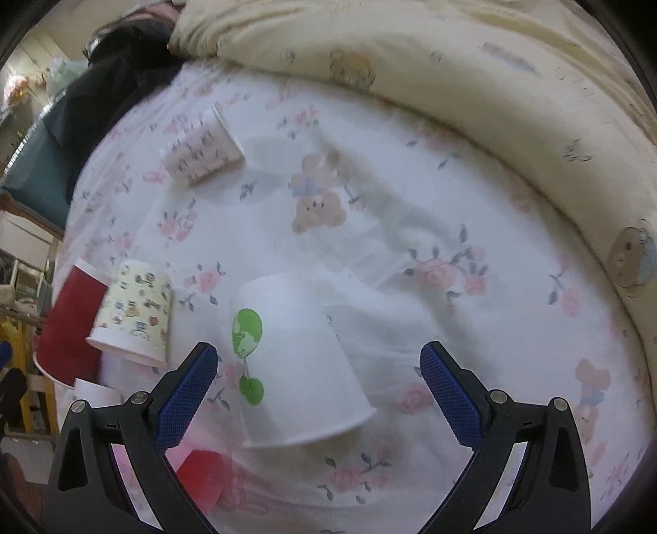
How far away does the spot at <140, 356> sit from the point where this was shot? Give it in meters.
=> 0.135 m
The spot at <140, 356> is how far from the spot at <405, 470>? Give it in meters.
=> 0.190 m
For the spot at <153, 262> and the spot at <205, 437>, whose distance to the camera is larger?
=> the spot at <153, 262>
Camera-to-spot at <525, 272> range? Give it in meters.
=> 0.123 m
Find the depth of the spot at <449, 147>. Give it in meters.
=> 0.165 m
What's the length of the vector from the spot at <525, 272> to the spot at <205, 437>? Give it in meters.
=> 0.253 m
